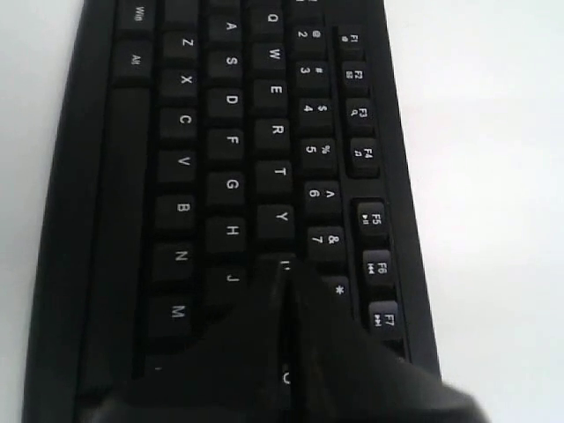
The photo places the spot at (444,280) at a depth of 19 cm.
Looking through the camera, the spot at (463,140) is about 21 cm away.
Going straight from the spot at (453,31) to the spot at (463,140) covers 6 cm.
The vector from the spot at (553,227) to the spot at (350,139) has a length of 11 cm.
